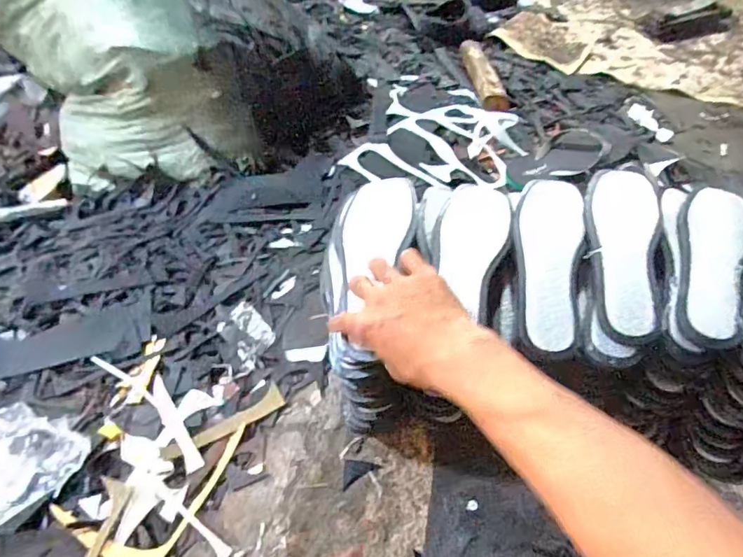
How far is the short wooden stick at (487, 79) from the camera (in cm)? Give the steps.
Edges: (465, 40), (500, 111)
Actual span ~ 18.4 cm
Span in pixels = sqrt((500 - 465)**2 + (111 - 40)**2) = 79 px
Focal length ~ 490 px
Depth = focal length * actual span / span in pixels = 490 * 18.4 / 79 = 114.1 cm
